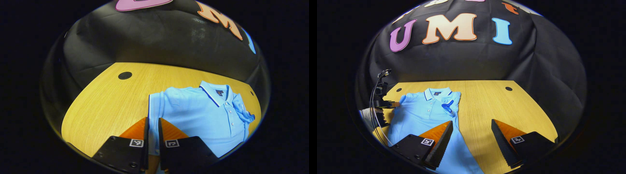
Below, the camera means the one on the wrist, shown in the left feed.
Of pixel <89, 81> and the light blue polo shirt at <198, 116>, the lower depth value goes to the light blue polo shirt at <198, 116>.
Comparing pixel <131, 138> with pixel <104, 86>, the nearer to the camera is pixel <131, 138>.
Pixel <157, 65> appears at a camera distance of 32.8 centimetres.
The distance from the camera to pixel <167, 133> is 8.9 centimetres.
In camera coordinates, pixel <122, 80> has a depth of 23.9 centimetres.
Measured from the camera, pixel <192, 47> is 24.3 centimetres away.
